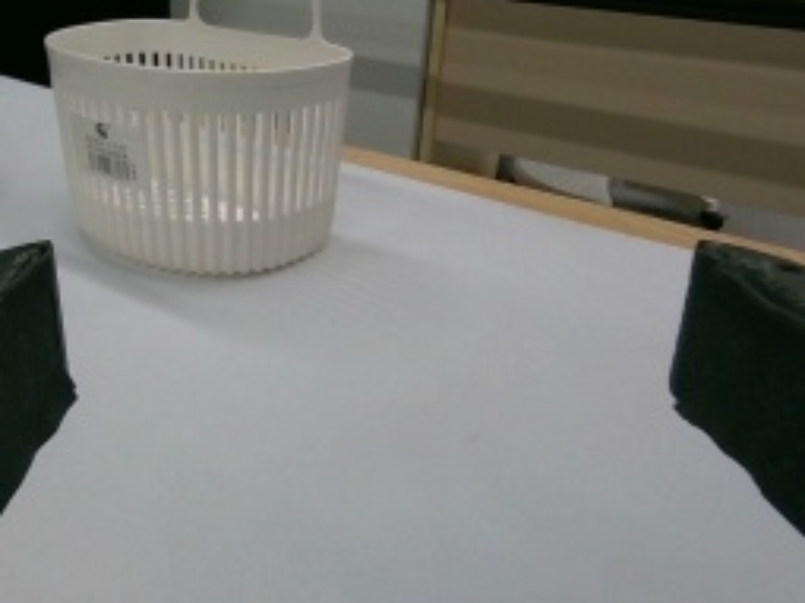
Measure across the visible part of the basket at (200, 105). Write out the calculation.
Real span ≈ 13.7 cm
Edges: (62, 129), (346, 84)
Span in the image = √((346 - 62)² + (129 - 84)²) = 288 px
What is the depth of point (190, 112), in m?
0.291
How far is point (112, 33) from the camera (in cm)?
39.3
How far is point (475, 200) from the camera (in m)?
0.440
